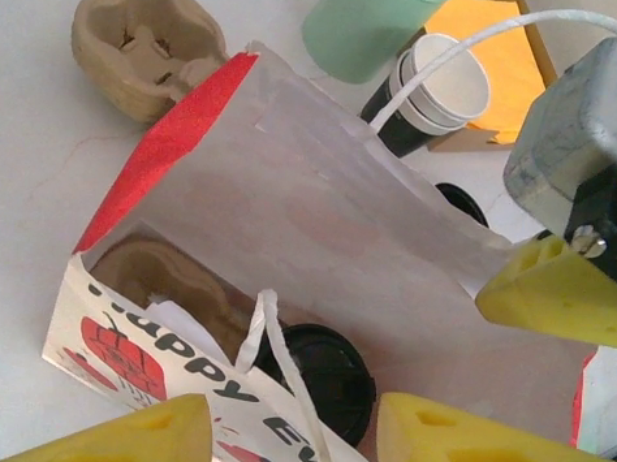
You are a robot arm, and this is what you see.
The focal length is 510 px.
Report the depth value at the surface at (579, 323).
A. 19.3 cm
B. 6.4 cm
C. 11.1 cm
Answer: A
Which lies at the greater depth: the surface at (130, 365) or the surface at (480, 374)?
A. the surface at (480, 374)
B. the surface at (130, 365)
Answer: A
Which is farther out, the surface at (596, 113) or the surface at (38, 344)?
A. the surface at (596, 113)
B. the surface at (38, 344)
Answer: B
